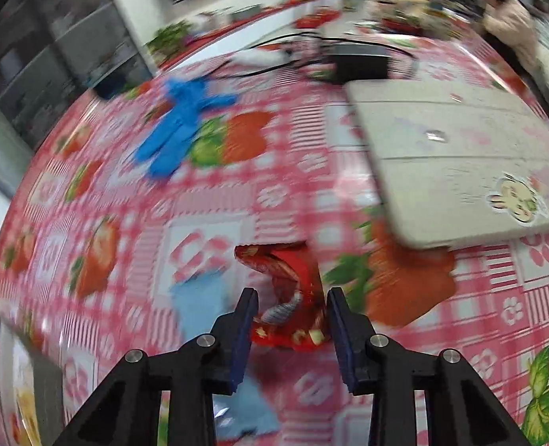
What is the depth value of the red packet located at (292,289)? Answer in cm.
About 11.5 cm.
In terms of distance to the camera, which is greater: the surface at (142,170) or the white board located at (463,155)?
The surface at (142,170) is deeper.
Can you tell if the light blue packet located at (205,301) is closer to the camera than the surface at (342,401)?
no
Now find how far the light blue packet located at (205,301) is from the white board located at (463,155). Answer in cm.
About 20.6 cm apart.
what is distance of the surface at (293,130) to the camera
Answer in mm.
Estimated at 199 mm.
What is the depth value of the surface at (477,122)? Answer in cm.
About 14.9 cm from the camera.
